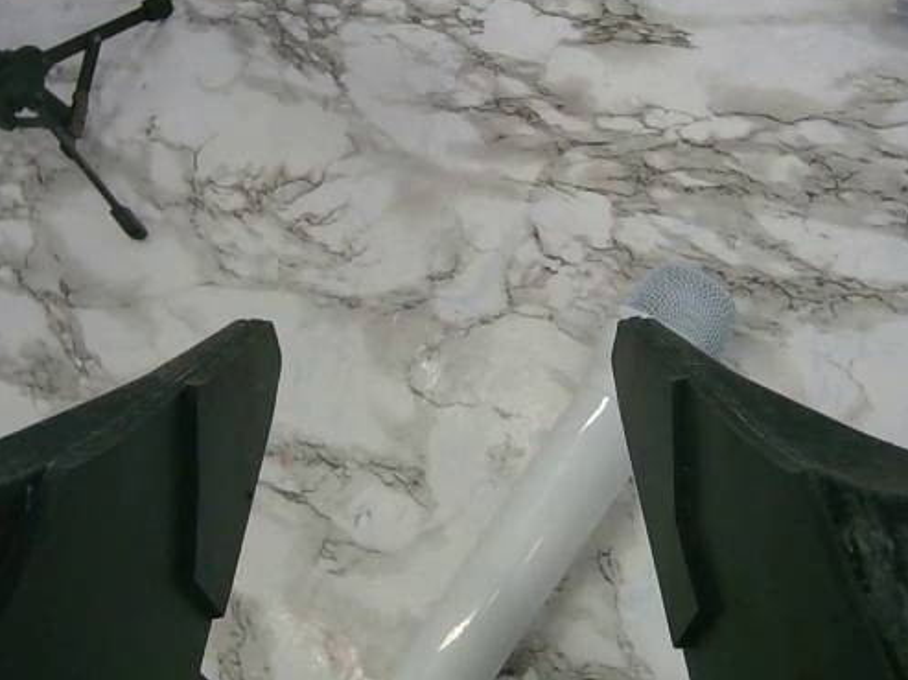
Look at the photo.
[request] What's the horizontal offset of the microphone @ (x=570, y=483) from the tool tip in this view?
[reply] right: 42 millimetres
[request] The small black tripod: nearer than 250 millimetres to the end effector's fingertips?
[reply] no
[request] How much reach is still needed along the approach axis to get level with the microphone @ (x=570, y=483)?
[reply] approximately 24 millimetres
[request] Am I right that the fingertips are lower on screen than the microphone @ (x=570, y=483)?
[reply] no
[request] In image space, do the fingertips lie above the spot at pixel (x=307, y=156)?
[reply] no
